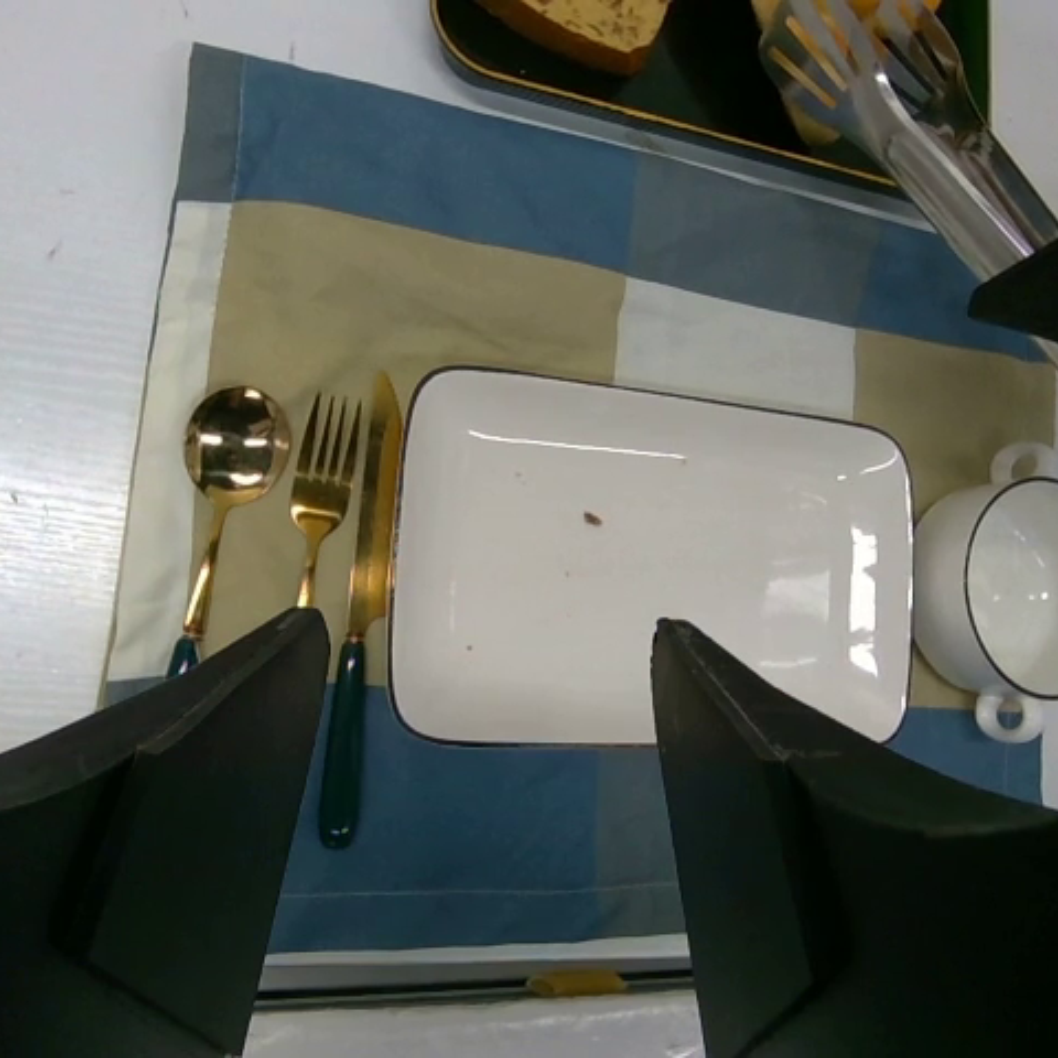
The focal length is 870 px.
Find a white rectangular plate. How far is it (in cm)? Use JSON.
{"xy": [574, 512], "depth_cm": 38.6}
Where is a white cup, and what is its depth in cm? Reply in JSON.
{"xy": [1019, 560], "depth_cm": 45.5}
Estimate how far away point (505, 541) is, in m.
0.375
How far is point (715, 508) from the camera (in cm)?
40.6
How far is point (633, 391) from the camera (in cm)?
38.4
